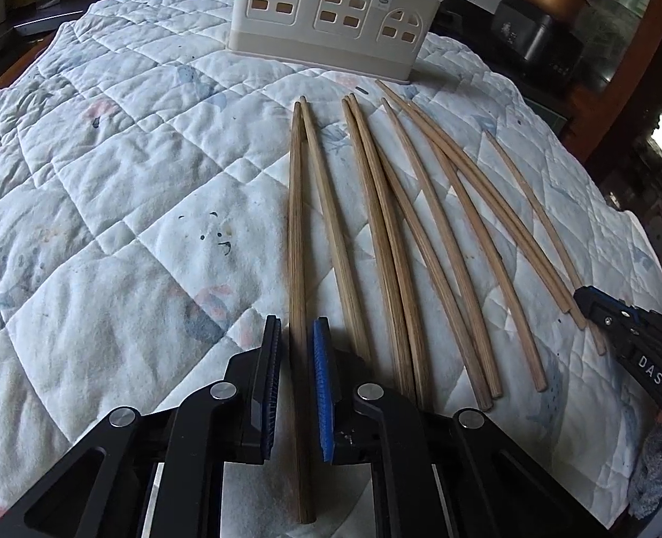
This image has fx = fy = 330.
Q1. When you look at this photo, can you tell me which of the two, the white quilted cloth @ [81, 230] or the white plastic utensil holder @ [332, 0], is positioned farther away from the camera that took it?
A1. white plastic utensil holder

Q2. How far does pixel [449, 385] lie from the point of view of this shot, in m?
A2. 0.135

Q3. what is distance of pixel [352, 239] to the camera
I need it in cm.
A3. 16.4

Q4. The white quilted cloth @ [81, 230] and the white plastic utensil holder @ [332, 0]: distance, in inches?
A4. 10.6

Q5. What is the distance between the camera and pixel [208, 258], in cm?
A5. 13.5

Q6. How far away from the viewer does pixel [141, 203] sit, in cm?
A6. 14.0

